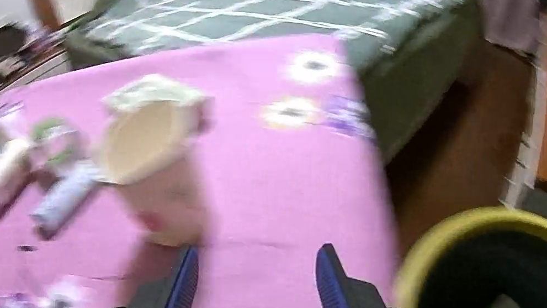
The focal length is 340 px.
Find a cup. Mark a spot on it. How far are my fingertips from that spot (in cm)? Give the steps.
Where the fingertips would meet: pixel (257, 263), depth ~ 12.9 cm
Cup: pixel (135, 135), depth ~ 22.1 cm
Ahead = object depth - fingertip depth = 22.1 - 12.9 = 9.2 cm
Right of the fingertips ~ -8.3 cm
Down from the fingertips ~ -6.0 cm
Total distance = sqrt(ahead**2 + right**2 + down**2) = sqrt(9.2**2 + (-8.3)**2 + (-6.0)**2) = 13.8 cm
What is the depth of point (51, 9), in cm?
185.3
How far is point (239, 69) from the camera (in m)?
0.422
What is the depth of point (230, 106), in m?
0.372
